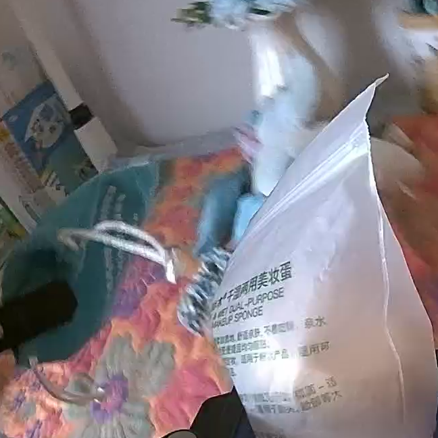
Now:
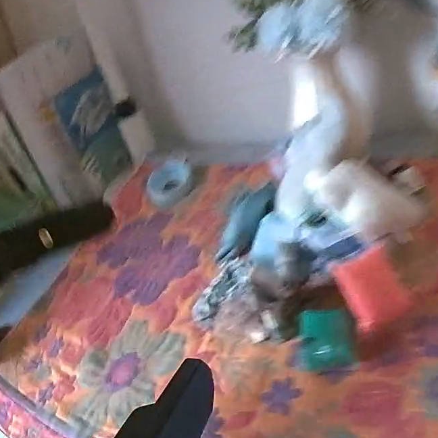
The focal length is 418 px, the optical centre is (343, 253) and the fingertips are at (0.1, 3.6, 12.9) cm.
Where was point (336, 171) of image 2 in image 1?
[316, 131]
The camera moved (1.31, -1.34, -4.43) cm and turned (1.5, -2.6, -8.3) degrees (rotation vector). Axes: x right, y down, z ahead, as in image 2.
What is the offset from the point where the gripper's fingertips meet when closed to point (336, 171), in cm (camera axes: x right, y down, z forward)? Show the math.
Match in image 1: (316, 131)
Lens distortion: too large to triangulate
Depth ≈ 34.2 cm
Right of the camera = (x − centre x) × depth / focal length = (336 − 343) × 34.2 / 418 = -0.6 cm
Down from the camera = (y − centre y) × depth / focal length = (171 − 253) × 34.2 / 418 = -6.7 cm
From the fingertips = (right, down, depth) − fingertips = (-0.6, -6.7, 34.2) − (0.1, 3.6, 12.9) = (-0.7, -10.3, 21.3) cm
If I closed now, would that point be between the fingertips? no
